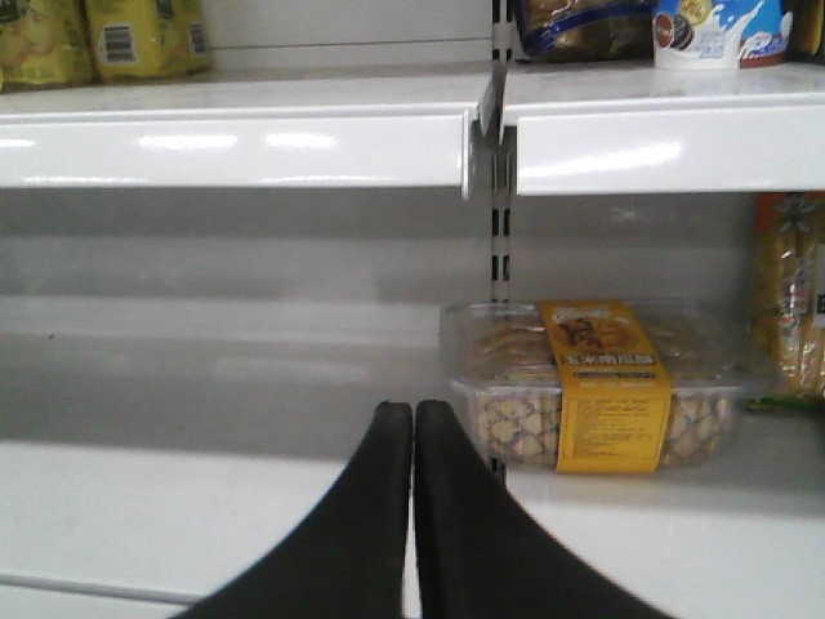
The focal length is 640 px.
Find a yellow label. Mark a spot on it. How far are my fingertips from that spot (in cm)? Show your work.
Where the fingertips would meet: pixel (413, 448), depth ≈ 12.0 cm
Yellow label: pixel (600, 386), depth ≈ 43.7 cm
Ahead = object depth − fingertip depth = 43.7 − 12.0 = 31.7 cm
Right of the fingertips ≈ 12.7 cm
Down from the fingertips ≈ 3.6 cm
Distance = √(ahead² + right² + down²) = √(31.7² + 12.7² + 3.6²) = 34.3 cm
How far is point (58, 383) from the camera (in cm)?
66.2
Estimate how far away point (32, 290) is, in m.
0.75
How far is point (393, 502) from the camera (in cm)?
8.2
